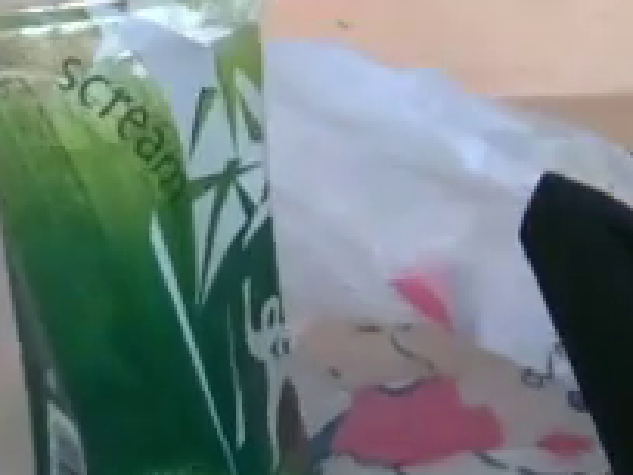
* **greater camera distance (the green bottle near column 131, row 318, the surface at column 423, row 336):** surface at column 423, row 336
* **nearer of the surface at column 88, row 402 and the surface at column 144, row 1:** surface at column 144, row 1
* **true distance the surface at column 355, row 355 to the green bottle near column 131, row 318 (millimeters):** 120
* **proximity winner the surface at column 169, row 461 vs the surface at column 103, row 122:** surface at column 103, row 122
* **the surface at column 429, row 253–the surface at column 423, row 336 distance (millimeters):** 25
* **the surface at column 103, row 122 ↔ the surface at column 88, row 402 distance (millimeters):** 67
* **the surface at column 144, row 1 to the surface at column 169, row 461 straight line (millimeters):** 103
